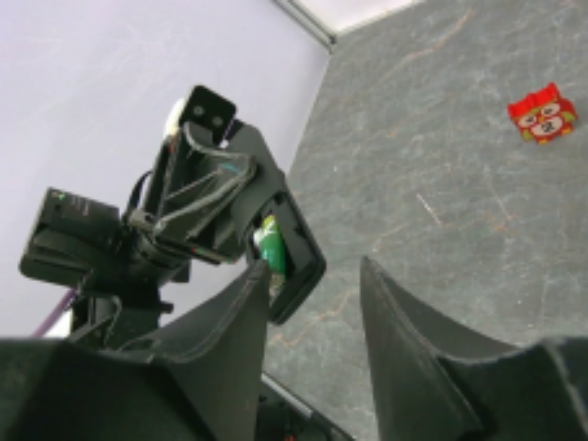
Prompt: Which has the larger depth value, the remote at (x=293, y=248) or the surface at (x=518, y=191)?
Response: the surface at (x=518, y=191)

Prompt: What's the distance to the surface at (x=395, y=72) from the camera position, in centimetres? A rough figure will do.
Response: 69 cm

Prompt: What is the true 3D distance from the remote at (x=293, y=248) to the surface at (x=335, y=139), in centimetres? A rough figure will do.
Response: 61 cm

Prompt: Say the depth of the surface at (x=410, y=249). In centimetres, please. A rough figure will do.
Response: 53 cm

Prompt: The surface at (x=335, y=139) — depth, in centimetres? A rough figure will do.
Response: 75 cm

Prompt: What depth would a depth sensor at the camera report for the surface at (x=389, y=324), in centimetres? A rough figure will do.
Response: 9 cm

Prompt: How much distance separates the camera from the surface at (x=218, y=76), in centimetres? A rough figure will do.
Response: 82 cm

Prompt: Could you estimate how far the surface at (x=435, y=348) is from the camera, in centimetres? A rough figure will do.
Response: 7 cm

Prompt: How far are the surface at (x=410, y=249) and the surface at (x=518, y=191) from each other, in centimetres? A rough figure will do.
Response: 15 cm

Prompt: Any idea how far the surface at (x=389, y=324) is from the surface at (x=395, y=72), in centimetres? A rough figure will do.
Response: 68 cm

